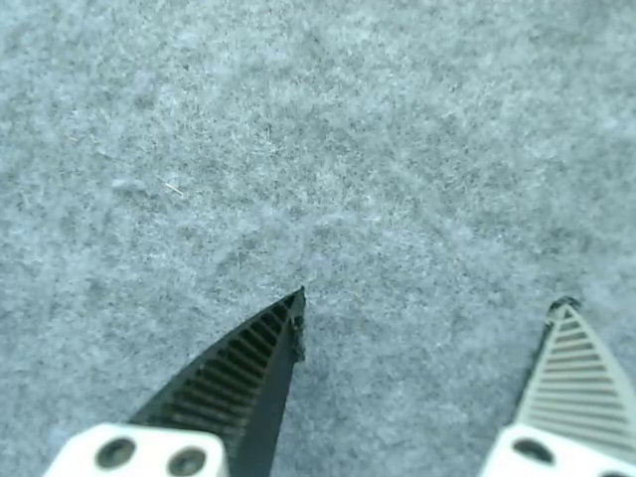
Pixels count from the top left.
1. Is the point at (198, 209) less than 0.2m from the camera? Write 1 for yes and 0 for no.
1
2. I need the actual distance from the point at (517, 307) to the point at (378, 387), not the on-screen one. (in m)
0.046
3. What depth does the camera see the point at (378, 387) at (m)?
0.132
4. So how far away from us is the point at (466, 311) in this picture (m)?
0.131
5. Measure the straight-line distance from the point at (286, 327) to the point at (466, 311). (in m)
0.054
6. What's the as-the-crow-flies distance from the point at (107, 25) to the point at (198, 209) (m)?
0.068
